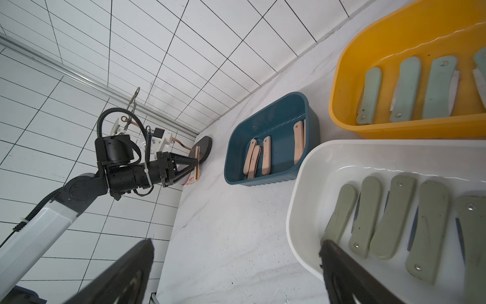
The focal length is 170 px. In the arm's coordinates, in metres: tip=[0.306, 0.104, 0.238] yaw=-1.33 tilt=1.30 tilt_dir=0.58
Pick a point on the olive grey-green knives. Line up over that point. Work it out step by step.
Olive grey-green knives: pixel (394, 215)
Spot straight below the gripper: (377, 276)
Gap right in the picture: about 0.046 m
Gap up in the picture: about 0.054 m
Picture right, in the arm's axes = (cos(yaw), sin(yaw)) = (cos(-1.33), sin(-1.33)) = (0.238, -0.971)
Picture up, in the arm's axes = (-sin(yaw), cos(yaw)) = (0.971, 0.238)
Move = gap right * picture right + gap up * picture up = 0.046 * (0.238, -0.971) + 0.054 * (0.971, 0.238) = (0.063, -0.032) m
New position = tip + move = (0.306, 0.104) + (0.063, -0.032) = (0.369, 0.072) m
Distance to move = sqrt(0.063^2 + (-0.032)^2) = 0.071 m
Already lined up (within 0.02 m)? 0.071 >= 0.02, so no
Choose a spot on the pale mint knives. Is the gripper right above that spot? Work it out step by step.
Pale mint knives: pixel (407, 89)
Spot straight below the gripper: (377, 276)
Gap right in the picture: about 0.130 m
Gap up in the picture: about 0.194 m
Picture right, in the arm's axes = (cos(yaw), sin(yaw)) = (cos(-1.33), sin(-1.33)) = (0.238, -0.971)
Picture up, in the arm's axes = (-sin(yaw), cos(yaw)) = (0.971, 0.238)
Move = gap right * picture right + gap up * picture up = 0.130 * (0.238, -0.971) + 0.194 * (0.971, 0.238) = (0.219, -0.080) m
New position = tip + move = (0.306, 0.104) + (0.219, -0.080) = (0.525, 0.024) m
Distance to move = sqrt(0.219^2 + (-0.080)^2) = 0.233 m
Lined up (within 0.02 m)? 0.233 >= 0.02, so no
